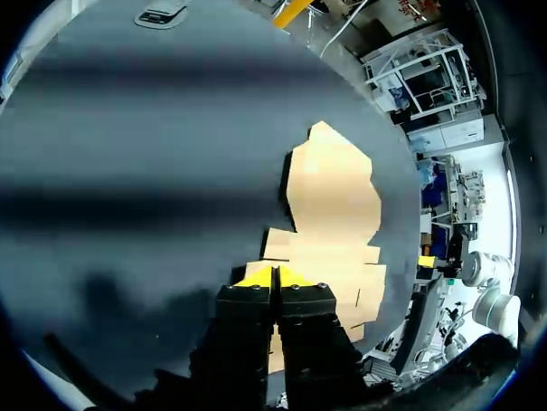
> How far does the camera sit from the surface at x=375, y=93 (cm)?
223.0 centimeters
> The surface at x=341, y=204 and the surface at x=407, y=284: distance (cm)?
51.4 centimeters
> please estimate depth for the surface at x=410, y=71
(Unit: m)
1.692 meters
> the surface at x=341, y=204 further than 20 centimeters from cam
Yep
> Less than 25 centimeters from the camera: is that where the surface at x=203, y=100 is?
Yep
